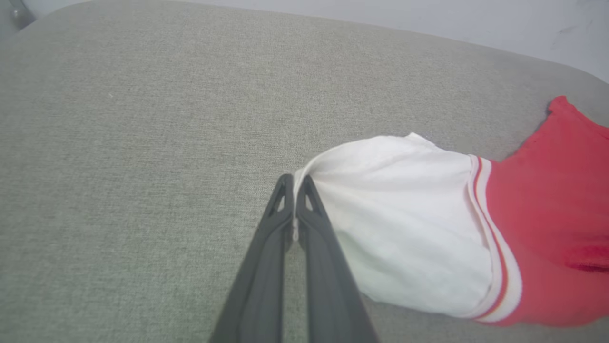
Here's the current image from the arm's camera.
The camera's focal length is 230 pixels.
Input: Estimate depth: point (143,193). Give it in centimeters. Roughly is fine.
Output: 16 centimeters
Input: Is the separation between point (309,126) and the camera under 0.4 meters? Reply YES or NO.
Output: YES
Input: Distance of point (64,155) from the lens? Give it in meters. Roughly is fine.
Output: 0.16 meters
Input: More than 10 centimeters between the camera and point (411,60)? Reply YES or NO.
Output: YES
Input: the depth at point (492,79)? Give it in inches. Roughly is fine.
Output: 12 inches
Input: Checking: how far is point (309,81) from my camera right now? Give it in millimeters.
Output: 251 millimeters
